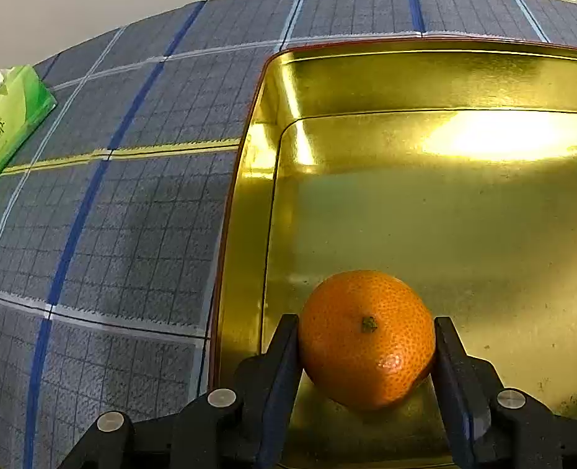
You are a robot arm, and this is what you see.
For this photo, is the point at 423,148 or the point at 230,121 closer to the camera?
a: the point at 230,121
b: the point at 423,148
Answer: b
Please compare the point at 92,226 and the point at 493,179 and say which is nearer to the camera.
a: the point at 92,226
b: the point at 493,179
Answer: b
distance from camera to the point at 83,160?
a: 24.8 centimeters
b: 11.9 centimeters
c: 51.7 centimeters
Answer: a
